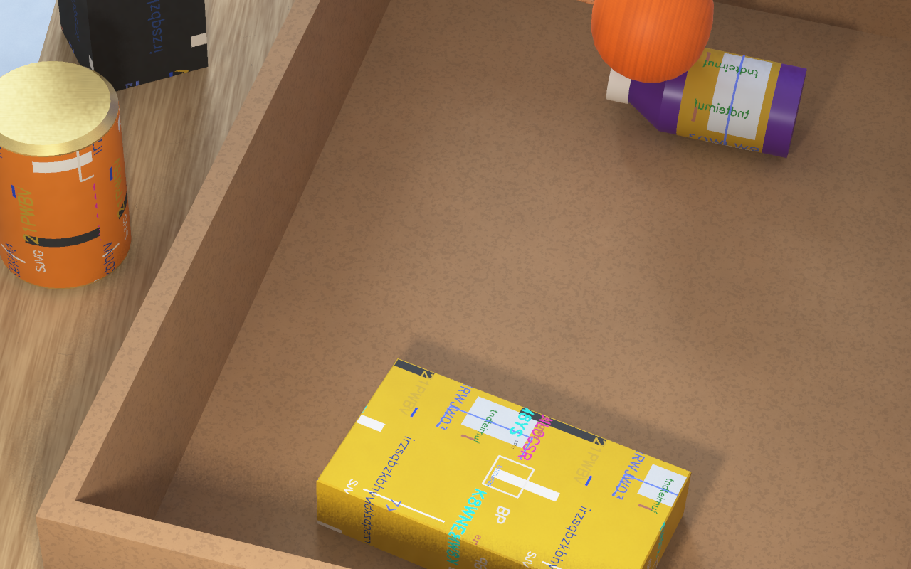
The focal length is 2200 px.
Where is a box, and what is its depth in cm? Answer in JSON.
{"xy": [493, 484], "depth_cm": 109.6}
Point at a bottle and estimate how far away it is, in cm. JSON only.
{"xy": [722, 101], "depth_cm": 128.7}
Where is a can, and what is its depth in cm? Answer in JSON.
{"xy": [61, 176], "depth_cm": 115.9}
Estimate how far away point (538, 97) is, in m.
1.347
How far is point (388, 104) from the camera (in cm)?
133.7
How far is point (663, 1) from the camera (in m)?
1.231
